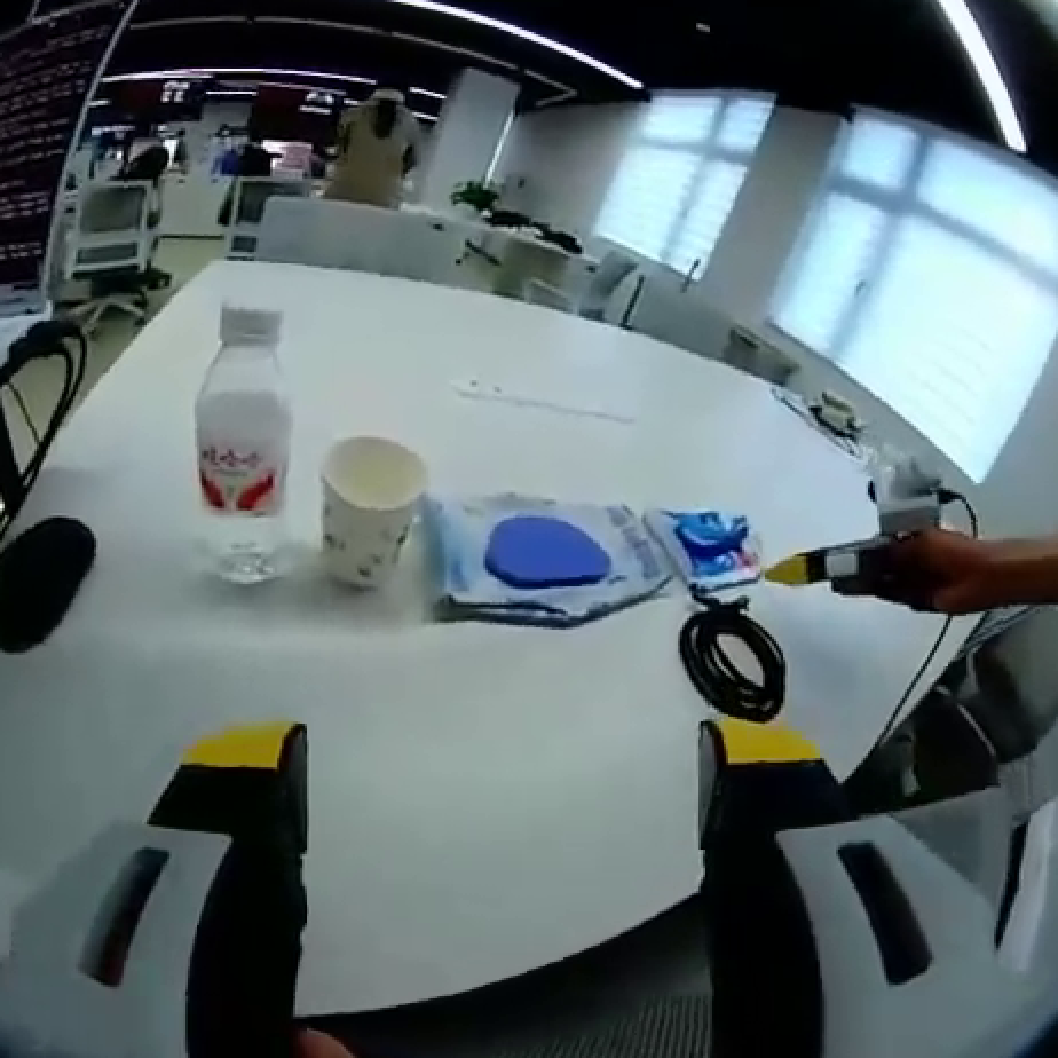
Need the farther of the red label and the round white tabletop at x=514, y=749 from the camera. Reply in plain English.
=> The more distant is the round white tabletop.
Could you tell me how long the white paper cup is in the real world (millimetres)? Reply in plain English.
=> 95mm.
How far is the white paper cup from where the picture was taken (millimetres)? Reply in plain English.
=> Looks like 256mm.
